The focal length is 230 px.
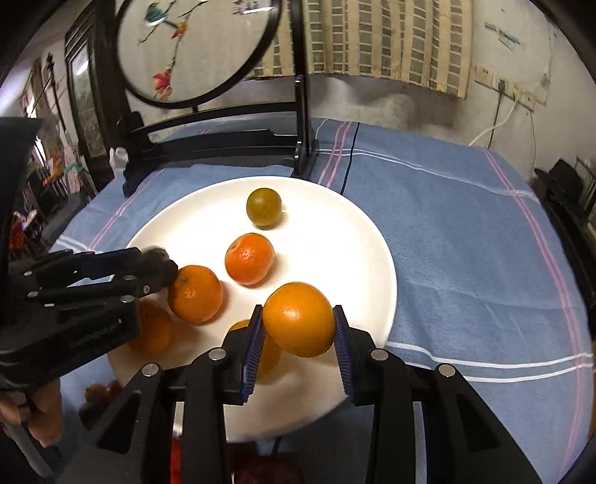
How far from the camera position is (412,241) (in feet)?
0.729

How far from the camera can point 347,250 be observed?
0.651ft

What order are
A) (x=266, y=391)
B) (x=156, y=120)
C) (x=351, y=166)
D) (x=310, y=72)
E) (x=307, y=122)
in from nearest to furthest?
(x=266, y=391)
(x=307, y=122)
(x=351, y=166)
(x=310, y=72)
(x=156, y=120)

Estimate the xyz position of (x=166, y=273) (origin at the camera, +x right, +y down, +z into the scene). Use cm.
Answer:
(-9.4, 1.4, 14.2)

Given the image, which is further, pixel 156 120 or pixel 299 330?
pixel 156 120

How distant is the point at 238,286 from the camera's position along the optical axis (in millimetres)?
193

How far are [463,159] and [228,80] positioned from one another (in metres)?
0.445

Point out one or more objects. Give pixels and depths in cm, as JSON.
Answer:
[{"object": "green-yellow fruit", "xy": [264, 207], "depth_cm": 21.8}, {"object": "orange fruit", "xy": [298, 318], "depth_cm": 9.6}, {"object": "blue striped cloth", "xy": [466, 231], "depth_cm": 22.6}]

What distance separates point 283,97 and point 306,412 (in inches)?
41.02

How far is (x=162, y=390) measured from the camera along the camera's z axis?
0.183 feet

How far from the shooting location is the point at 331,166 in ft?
1.089

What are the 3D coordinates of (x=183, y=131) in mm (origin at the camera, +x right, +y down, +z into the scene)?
(-321, -339, 514)

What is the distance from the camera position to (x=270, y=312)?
101mm

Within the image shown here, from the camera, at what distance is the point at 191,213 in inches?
9.63

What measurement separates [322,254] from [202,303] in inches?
4.41

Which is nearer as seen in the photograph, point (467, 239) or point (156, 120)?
point (467, 239)

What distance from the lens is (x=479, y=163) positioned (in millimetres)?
337

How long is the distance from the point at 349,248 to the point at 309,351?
0.395 feet
